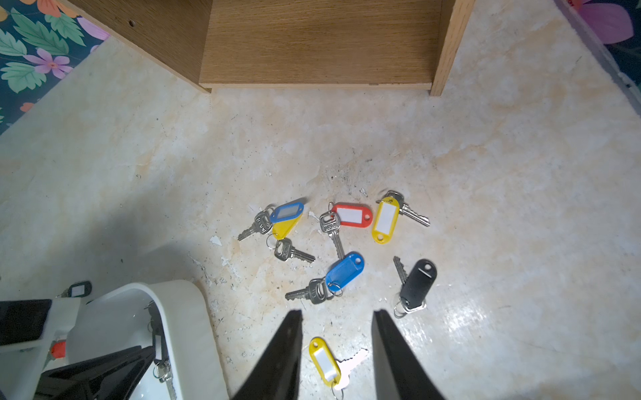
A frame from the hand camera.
* **forward end effector travel left to the red-tagged key located at <355, 214>:** 157 millimetres
* **the black-tagged key located at <421, 277> ahead of fingertips along the approach axis:** 111 millimetres
* **TCP advance needed to reach the yellow-tagged key located at <388, 206>:** 152 millimetres
* **the red-tagged key located at <355, 214> side-to-side offset from the gripper axis:** 30 millimetres right
